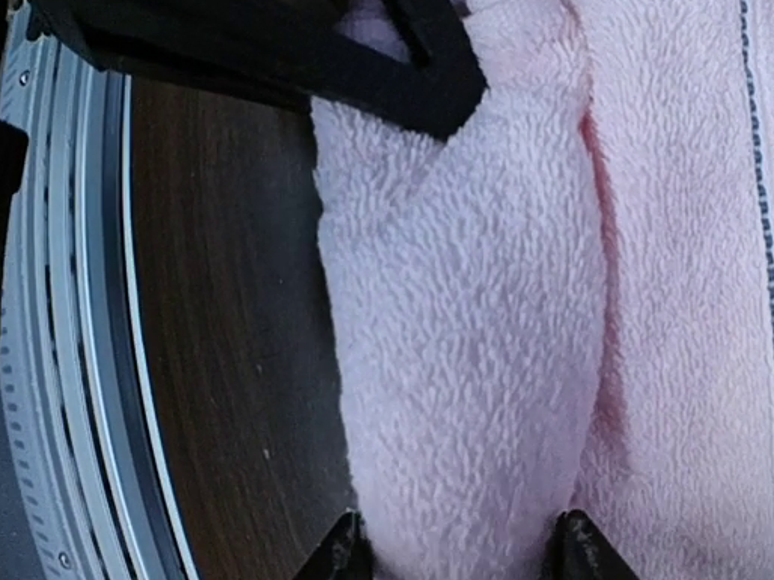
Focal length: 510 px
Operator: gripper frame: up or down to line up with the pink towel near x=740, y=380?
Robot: up
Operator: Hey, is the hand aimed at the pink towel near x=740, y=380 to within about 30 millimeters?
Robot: no
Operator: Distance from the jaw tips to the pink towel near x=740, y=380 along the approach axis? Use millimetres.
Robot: approximately 16 millimeters
